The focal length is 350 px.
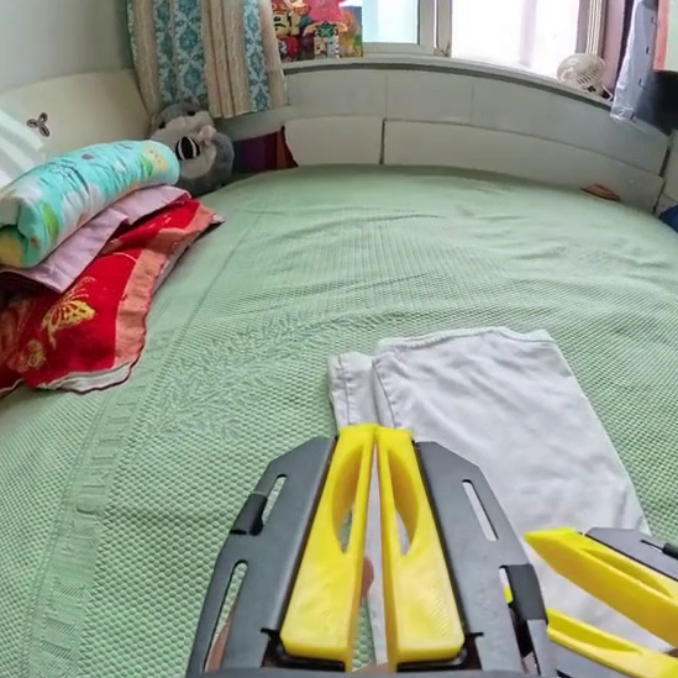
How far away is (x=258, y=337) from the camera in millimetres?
447

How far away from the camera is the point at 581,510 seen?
218mm

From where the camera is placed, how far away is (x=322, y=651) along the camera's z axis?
47 mm

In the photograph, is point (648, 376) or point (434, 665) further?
point (648, 376)

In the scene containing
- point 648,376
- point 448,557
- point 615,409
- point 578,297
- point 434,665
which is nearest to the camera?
point 434,665

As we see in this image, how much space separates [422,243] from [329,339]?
0.330 meters

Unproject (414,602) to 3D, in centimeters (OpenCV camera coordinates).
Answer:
(1.5, 5.3, 5.5)

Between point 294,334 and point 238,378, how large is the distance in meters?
0.090

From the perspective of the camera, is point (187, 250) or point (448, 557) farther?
point (187, 250)

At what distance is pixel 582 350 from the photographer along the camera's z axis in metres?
0.378

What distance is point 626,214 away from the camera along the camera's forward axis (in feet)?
3.294

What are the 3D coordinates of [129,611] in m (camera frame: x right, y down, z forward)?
(-0.185, 0.204, 0.195)

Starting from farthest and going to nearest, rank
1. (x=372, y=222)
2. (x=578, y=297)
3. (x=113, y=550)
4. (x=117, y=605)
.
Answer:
1. (x=372, y=222)
2. (x=578, y=297)
3. (x=113, y=550)
4. (x=117, y=605)

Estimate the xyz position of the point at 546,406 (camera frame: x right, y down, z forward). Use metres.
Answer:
(0.208, 0.058, 0.306)

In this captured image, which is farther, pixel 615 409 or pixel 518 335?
pixel 518 335

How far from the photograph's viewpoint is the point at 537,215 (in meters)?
0.847

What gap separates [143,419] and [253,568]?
352 mm

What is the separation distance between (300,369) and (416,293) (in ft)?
0.683

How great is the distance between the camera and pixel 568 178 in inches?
47.47

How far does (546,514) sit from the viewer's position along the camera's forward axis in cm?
22.2

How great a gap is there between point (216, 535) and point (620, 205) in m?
1.655

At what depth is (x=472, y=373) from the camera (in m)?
0.346

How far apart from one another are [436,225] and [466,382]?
499mm
